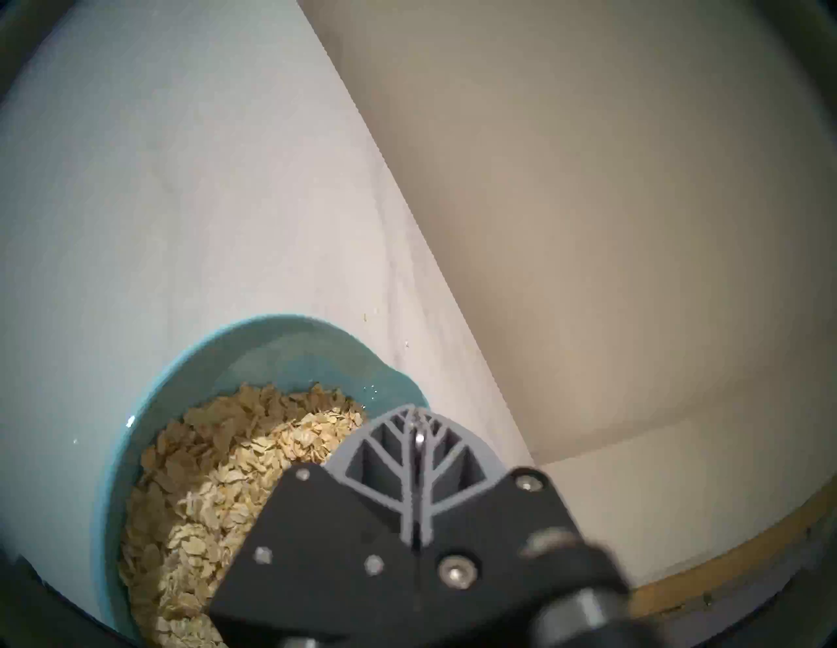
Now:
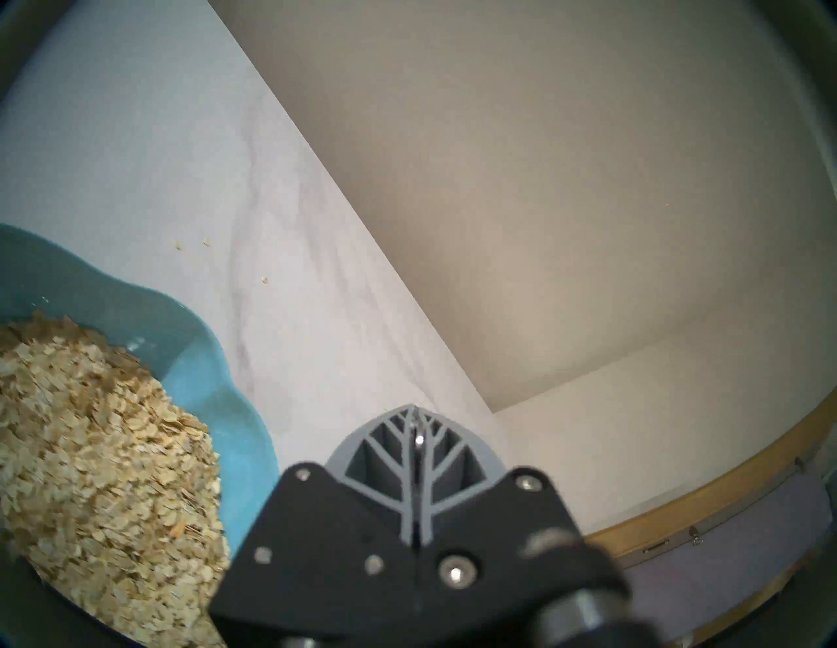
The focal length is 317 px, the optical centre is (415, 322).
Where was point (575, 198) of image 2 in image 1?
[638, 274]
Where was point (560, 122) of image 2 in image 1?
[631, 205]
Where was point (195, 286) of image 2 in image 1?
[377, 352]
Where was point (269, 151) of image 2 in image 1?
[393, 221]
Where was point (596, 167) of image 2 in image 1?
[660, 247]
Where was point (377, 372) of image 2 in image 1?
[468, 425]
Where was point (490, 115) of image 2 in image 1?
[569, 195]
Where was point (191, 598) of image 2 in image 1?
hidden
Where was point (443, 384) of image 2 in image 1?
[505, 438]
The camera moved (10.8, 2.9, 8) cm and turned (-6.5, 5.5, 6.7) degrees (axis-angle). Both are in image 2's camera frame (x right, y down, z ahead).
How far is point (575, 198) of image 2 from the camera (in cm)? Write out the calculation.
Same point in image 1: (638, 274)
Lens distortion: too large to triangulate
Depth ≈ 86.7 cm
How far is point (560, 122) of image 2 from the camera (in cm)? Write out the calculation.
Same point in image 1: (631, 205)
Lens distortion: too large to triangulate
Depth ≈ 75.0 cm
